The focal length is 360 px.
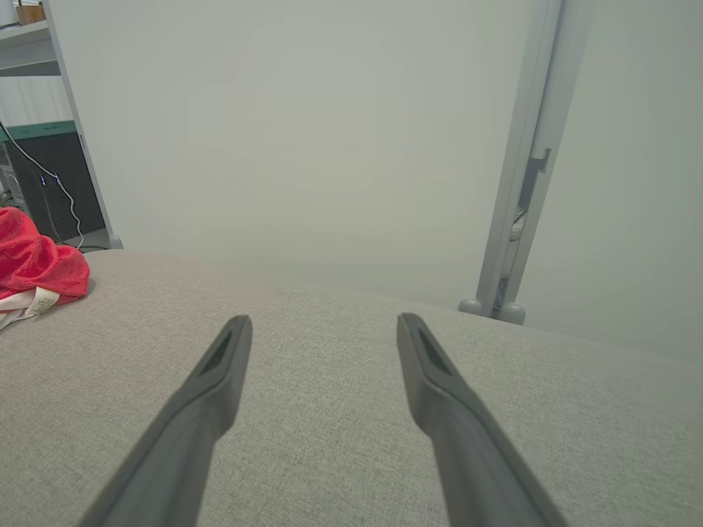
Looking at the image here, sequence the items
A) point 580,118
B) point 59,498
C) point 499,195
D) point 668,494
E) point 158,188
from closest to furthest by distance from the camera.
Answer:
point 59,498 < point 668,494 < point 580,118 < point 499,195 < point 158,188

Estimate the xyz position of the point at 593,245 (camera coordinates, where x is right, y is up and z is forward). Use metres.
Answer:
(0.370, 0.026, 0.586)

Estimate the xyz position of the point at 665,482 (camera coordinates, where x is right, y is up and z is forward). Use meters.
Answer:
(0.182, -0.127, 0.207)

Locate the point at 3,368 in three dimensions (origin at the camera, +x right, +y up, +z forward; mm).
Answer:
(-295, -88, 268)

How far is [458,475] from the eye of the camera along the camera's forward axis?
0.218 feet

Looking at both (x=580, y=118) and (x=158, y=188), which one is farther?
(x=158, y=188)

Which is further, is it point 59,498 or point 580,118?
point 580,118

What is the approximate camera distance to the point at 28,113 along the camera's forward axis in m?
2.27

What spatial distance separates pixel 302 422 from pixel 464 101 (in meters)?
0.52

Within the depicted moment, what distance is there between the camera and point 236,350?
8.6 cm

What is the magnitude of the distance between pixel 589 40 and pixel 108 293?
2.237 feet

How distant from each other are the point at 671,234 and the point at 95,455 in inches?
28.26

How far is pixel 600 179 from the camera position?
55.3 cm

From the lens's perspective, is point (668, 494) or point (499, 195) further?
point (499, 195)

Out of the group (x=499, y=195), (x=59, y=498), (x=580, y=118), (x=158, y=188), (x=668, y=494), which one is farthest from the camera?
(x=158, y=188)

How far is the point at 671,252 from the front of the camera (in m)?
0.55

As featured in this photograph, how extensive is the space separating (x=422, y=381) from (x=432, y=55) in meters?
0.59

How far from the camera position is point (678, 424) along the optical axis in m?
0.25

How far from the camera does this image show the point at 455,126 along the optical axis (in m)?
0.59

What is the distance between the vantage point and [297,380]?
0.27m

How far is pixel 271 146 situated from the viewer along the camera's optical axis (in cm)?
70.4

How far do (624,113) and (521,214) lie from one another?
178 mm

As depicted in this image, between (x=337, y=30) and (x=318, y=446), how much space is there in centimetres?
61.1
